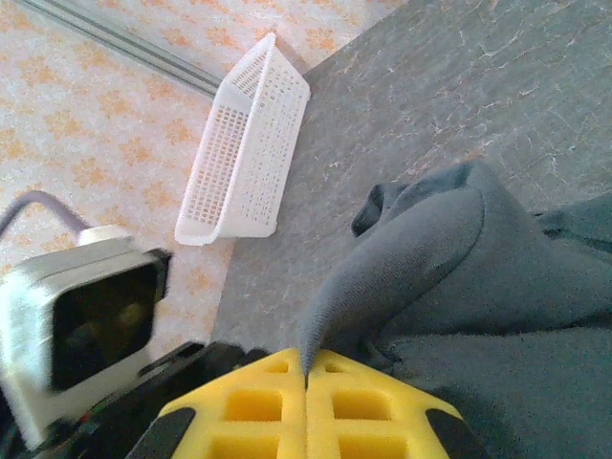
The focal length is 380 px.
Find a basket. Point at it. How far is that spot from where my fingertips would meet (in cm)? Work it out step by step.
Where the fingertips would meet: pixel (311, 366), depth ≈ 9.3 cm
Basket: pixel (247, 145), depth ≈ 54.0 cm
Ahead = object depth − fingertip depth = 54.0 − 9.3 = 44.7 cm
Right of the fingertips ≈ -9.1 cm
Down from the fingertips ≈ -15.2 cm
Total distance = √(ahead² + right² + down²) = √(44.7² + (-9.1)² + (-15.2)²) = 48.1 cm
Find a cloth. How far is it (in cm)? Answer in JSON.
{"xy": [470, 296], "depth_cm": 11.5}
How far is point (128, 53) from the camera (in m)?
0.71
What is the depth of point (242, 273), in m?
0.67
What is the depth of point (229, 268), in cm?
72.5
